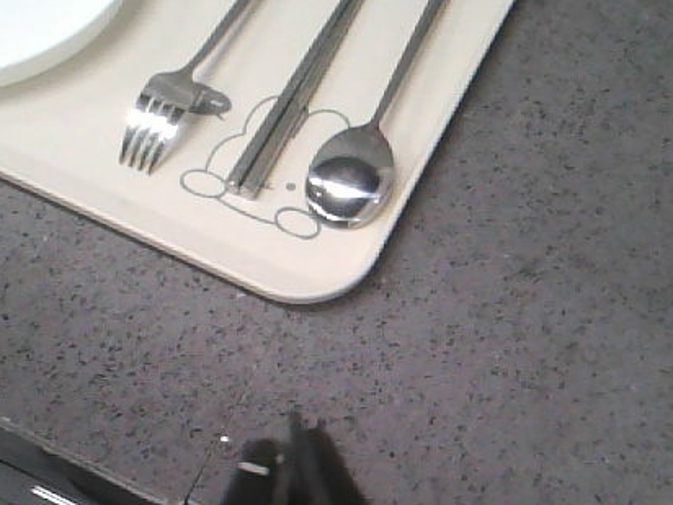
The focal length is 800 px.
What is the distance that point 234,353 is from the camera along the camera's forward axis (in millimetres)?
315

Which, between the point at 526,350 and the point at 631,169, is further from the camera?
the point at 631,169

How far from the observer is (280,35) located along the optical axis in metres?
0.41

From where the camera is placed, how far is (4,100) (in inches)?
14.68

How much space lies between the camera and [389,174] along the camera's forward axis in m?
0.35

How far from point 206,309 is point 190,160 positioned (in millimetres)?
77

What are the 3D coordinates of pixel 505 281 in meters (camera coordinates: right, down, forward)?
(0.070, 0.012, 0.340)

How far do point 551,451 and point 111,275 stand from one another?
18.6 centimetres

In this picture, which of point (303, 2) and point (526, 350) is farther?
point (303, 2)

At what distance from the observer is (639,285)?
0.34 m

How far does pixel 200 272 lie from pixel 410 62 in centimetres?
15.2

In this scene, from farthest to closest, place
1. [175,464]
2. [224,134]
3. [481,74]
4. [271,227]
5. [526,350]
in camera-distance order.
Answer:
[481,74]
[224,134]
[271,227]
[526,350]
[175,464]

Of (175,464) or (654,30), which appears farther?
(654,30)

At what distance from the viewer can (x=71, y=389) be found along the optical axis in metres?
0.30

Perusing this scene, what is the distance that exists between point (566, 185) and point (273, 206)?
13.0 cm

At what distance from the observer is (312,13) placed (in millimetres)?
416

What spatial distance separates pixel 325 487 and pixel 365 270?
232 millimetres

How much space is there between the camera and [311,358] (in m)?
0.32

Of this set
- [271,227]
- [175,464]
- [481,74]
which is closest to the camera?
[175,464]

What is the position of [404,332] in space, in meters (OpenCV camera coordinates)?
(0.027, 0.032, 0.325)

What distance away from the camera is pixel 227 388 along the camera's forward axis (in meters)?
0.31

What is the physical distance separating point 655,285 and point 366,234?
0.392 feet

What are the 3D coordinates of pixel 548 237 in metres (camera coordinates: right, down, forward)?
(0.090, -0.006, 0.352)
